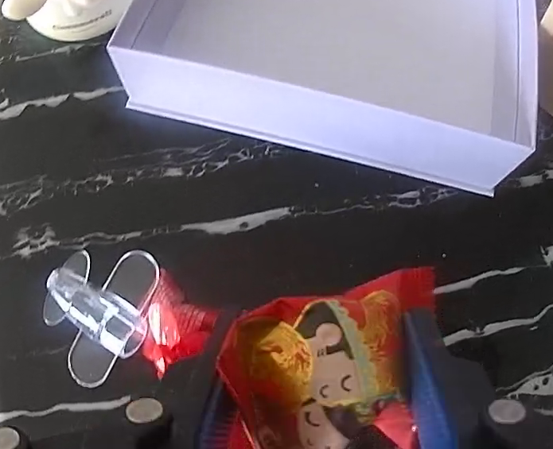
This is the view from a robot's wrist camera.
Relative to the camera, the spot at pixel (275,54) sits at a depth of 280 mm.
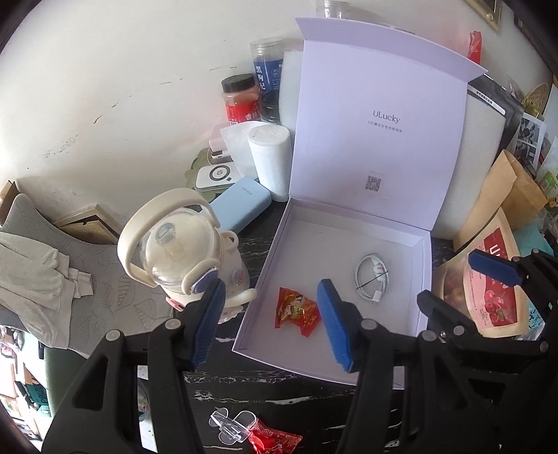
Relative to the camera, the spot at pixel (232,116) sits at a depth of 345 mm.
